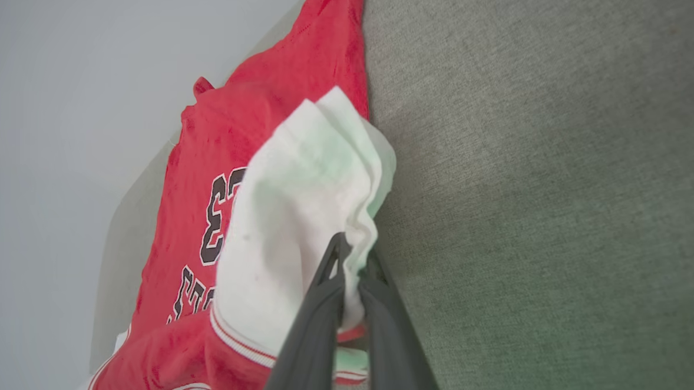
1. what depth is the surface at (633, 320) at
about 10.7 centimetres
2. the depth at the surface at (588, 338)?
about 11.4 centimetres
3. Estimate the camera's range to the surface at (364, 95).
about 21.2 centimetres
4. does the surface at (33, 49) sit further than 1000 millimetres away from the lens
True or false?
false
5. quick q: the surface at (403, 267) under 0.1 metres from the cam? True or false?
false
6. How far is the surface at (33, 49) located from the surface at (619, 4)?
about 80.1 centimetres
